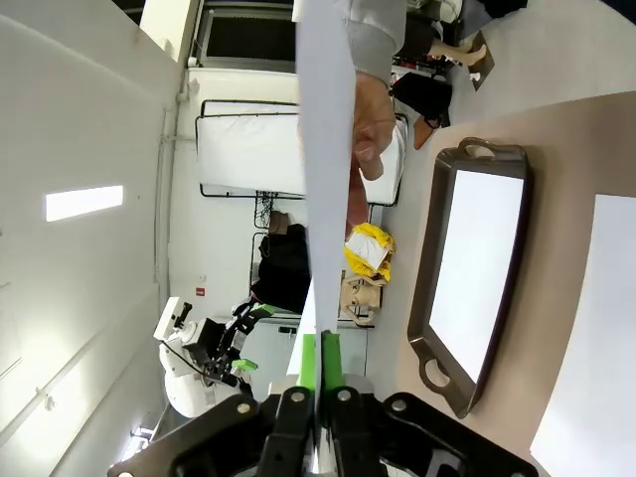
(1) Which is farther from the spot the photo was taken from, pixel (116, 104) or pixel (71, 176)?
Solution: pixel (116, 104)
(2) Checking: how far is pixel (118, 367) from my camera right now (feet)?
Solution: 9.5 ft
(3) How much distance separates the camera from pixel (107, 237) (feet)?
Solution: 8.9 ft
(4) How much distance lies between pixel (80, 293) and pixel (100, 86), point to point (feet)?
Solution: 5.2 ft
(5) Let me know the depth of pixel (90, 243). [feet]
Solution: 8.0 ft
